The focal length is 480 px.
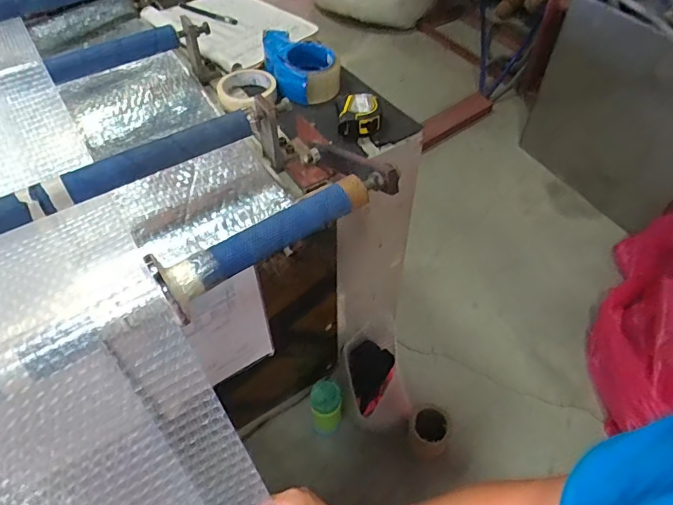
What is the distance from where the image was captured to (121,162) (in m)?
0.548

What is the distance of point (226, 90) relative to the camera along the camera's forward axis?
0.777 m

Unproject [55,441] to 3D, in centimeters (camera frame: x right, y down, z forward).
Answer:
(-24.5, 16.5, 41.6)

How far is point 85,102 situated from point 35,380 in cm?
53.4

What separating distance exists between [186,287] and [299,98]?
1.443 ft

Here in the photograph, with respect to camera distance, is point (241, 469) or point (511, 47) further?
point (511, 47)

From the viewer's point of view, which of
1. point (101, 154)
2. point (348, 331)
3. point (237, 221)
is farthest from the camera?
point (348, 331)

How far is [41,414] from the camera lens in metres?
0.407

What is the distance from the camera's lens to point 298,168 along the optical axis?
0.668 m

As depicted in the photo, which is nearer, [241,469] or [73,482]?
[73,482]

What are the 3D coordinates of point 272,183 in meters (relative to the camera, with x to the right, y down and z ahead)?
(-0.087, -0.094, 0.649)

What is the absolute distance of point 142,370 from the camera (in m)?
0.439

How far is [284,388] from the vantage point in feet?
3.601

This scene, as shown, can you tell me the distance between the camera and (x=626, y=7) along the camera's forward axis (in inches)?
47.91

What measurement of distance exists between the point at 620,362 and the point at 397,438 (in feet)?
1.940

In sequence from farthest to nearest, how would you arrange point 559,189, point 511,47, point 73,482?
point 511,47 → point 559,189 → point 73,482

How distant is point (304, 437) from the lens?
128.0 cm

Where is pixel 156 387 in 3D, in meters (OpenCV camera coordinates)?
(-0.168, 0.126, 0.445)

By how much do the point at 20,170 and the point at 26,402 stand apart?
0.304m

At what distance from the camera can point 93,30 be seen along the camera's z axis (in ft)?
3.025

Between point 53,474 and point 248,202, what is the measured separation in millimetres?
360

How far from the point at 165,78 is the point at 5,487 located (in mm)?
635

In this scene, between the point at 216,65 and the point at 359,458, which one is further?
the point at 359,458
